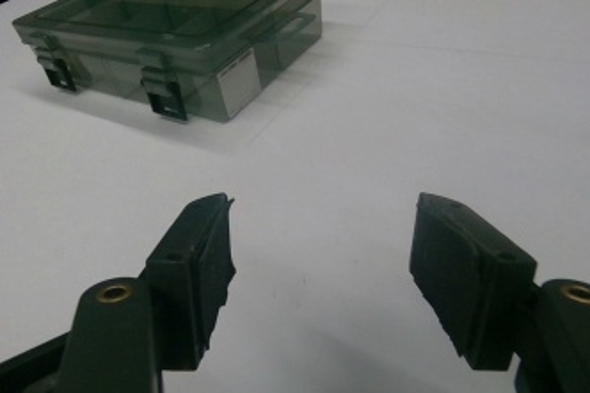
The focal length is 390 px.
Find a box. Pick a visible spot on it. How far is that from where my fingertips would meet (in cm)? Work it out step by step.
Where the fingertips would meet: pixel (321, 235), depth ≈ 11.2 cm
Box: pixel (182, 56), depth ≈ 20.7 cm
Forward = object depth - fingertip depth = 20.7 - 11.2 = 9.5 cm
Right of the fingertips ≈ -6.7 cm
Down from the fingertips ≈ -9.1 cm
Total distance = √(forward² + right² + down²) = √(9.5² + (-6.7)² + (-9.1)²) = 14.8 cm
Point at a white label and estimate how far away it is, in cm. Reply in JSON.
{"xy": [237, 77], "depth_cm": 22.7}
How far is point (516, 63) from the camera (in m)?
0.238
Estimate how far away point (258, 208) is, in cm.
18.4
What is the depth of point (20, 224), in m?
0.201
